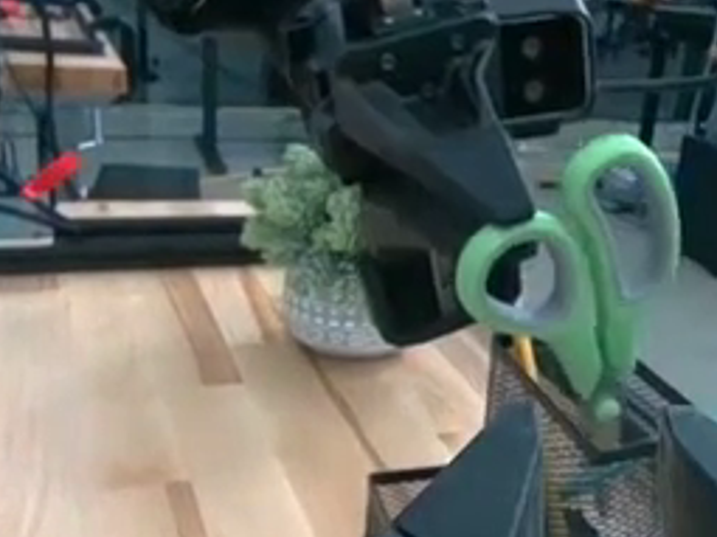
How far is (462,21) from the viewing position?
301 millimetres

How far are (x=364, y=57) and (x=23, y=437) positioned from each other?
0.294 meters

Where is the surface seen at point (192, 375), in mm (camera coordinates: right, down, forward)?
(-94, 63, 564)

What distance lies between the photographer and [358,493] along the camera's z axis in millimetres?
448

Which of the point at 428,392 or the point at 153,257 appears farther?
the point at 153,257

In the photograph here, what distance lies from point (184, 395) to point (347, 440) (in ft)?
0.334

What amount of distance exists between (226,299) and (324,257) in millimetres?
162

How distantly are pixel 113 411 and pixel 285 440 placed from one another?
0.093 metres

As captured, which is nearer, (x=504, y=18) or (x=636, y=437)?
(x=636, y=437)

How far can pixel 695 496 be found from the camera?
0.085 m

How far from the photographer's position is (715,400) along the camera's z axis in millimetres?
2393

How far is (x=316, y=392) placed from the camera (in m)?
0.550

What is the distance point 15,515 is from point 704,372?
2442mm

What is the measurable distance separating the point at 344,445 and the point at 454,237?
0.232 m

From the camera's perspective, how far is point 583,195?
26.0 centimetres

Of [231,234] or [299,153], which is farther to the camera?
[231,234]

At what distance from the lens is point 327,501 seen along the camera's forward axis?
443 millimetres

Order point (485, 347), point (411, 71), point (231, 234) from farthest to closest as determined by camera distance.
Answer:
point (231, 234) > point (485, 347) > point (411, 71)

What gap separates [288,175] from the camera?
1.854 feet

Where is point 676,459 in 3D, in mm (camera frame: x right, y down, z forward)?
(34, 20, 93)

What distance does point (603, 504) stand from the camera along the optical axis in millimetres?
326

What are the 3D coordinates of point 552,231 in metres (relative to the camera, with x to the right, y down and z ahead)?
(0.057, -0.011, 0.264)

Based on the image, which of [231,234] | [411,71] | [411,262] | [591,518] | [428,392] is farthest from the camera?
[231,234]
